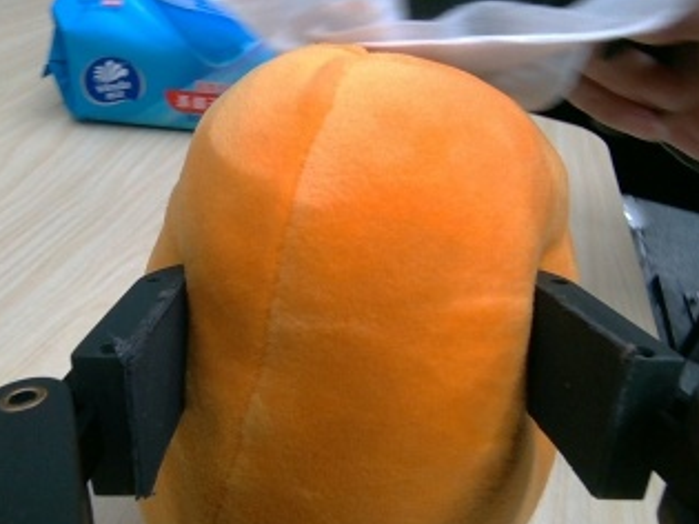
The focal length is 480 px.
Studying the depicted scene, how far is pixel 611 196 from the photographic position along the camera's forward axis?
34.7 cm

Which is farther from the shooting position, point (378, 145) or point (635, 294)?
point (635, 294)

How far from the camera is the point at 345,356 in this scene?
0.231 feet

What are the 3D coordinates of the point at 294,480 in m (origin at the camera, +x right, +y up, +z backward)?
(-0.008, -0.033, -0.071)

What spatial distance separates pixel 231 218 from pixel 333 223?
1.6cm

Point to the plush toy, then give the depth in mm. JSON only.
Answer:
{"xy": [358, 289], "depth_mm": 70}

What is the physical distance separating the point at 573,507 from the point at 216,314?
163mm

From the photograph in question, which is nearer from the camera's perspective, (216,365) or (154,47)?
(216,365)

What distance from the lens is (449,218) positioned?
0.07 m

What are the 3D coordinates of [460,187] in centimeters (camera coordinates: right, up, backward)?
(1.7, 1.1, -7.4)

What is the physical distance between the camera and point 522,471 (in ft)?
0.28

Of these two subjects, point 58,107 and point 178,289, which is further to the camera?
point 58,107

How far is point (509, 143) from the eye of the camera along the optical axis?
0.08 meters

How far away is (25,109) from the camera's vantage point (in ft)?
0.96

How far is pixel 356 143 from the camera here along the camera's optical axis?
73 millimetres

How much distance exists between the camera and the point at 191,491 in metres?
0.08

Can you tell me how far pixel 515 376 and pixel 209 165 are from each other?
2.38 inches

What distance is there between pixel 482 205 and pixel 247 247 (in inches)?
1.44
